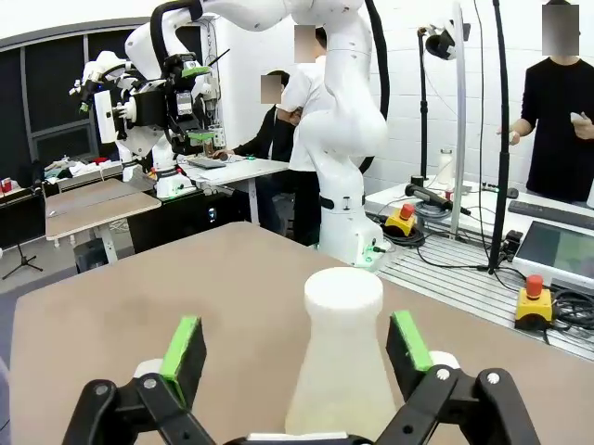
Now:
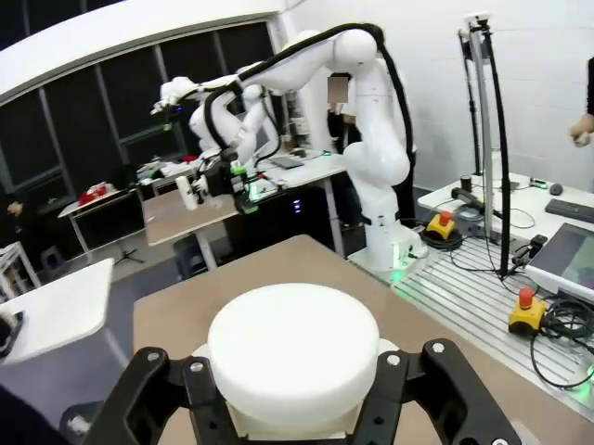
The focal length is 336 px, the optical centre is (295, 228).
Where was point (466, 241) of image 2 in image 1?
[429, 239]
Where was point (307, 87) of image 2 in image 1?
[229, 97]
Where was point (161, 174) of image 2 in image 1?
[69, 174]
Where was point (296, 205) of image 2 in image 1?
[211, 213]
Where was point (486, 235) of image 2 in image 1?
[452, 231]
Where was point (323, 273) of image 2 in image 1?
[280, 260]
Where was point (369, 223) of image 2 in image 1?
[331, 207]
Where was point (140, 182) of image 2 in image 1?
[46, 180]
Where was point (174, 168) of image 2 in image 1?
[82, 168]
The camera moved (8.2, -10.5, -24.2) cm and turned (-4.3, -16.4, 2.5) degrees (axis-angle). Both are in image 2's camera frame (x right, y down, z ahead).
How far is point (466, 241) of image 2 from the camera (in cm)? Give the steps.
Same point in image 1: (429, 239)
Lens distortion: too large to triangulate
Depth ≈ 108.1 cm
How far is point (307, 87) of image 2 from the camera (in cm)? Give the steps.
Same point in image 1: (229, 97)
Lens distortion: too large to triangulate
Depth ≈ 468.2 cm
